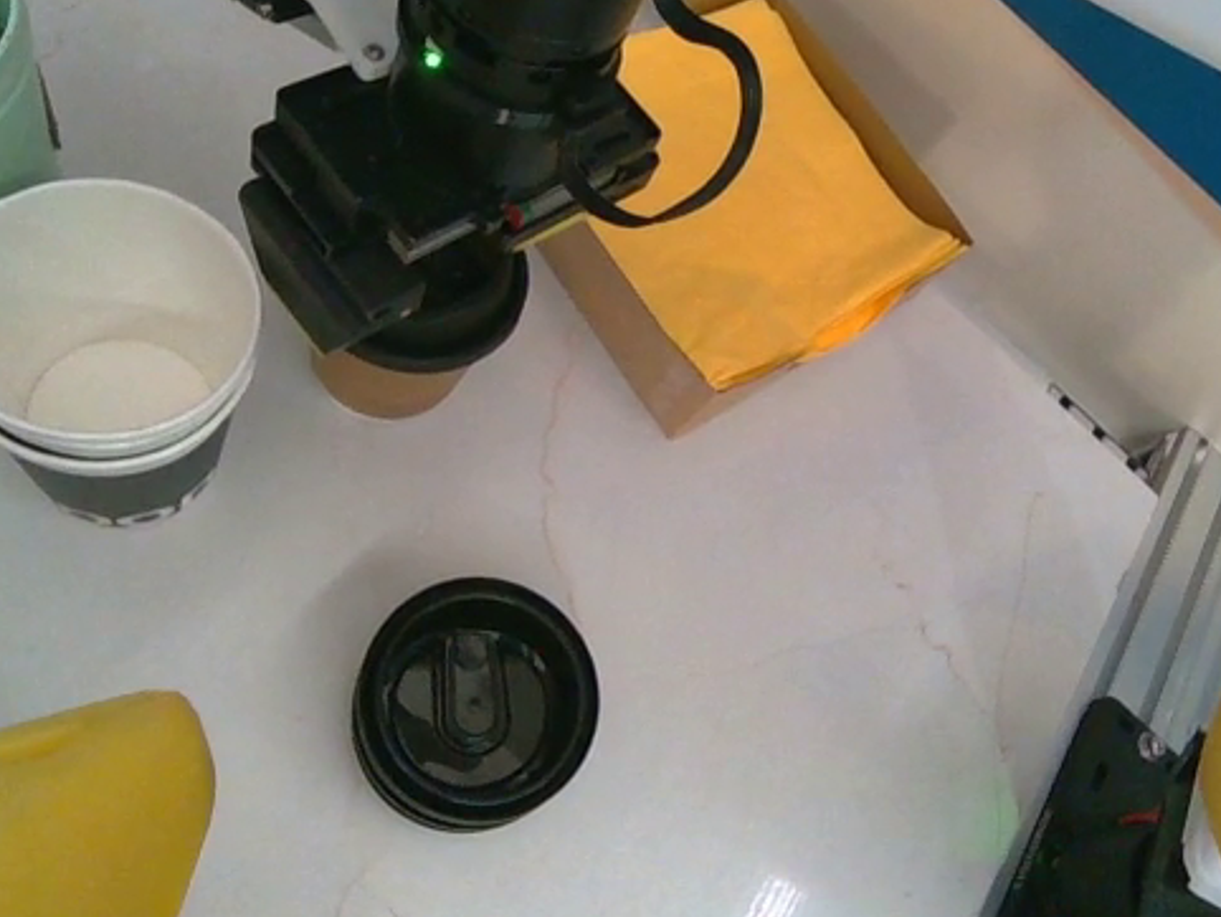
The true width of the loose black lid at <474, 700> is 90mm.
